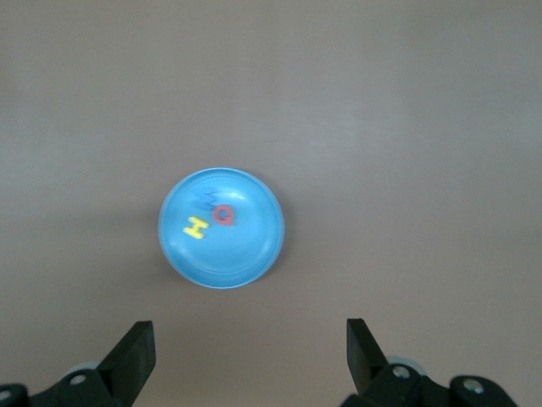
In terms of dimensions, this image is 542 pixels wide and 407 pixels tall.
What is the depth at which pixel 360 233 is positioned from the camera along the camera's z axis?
55.2 centimetres

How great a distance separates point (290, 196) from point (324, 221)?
71 millimetres

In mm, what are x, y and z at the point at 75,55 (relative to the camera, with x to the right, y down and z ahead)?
(-316, -239, 520)

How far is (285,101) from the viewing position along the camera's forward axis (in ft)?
1.74

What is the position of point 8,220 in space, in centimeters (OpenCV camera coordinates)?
(-44.4, 2.7, 54.6)

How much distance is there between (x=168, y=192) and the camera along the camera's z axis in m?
0.54

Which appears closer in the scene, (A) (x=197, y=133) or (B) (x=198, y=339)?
(A) (x=197, y=133)

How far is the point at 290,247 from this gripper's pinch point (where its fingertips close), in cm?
39.2

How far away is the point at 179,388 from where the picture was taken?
579 mm

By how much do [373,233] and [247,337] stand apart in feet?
0.92

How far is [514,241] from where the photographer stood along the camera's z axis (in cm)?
55.5

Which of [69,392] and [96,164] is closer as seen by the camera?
[69,392]

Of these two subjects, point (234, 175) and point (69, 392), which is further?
point (234, 175)

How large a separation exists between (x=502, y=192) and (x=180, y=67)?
57.1cm

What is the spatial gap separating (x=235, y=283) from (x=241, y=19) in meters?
0.42

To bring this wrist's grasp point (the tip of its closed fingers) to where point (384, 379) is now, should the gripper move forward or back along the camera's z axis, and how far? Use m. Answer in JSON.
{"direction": "back", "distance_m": 0.062}

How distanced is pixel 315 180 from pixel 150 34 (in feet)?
1.16

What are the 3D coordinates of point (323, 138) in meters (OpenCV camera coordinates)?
(0.082, -0.108, 0.536)

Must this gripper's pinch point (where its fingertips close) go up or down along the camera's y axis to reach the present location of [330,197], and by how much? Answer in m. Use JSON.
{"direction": "up", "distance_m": 0.071}

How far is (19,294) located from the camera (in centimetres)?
56.0

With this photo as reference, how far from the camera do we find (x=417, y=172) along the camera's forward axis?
542 mm

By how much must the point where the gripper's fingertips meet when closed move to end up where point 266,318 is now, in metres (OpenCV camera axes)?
(0.000, 0.137, 0.403)

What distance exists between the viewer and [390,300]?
1.852 ft

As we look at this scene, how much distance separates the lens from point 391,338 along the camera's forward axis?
0.57 meters

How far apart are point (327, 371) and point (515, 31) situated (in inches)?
25.37
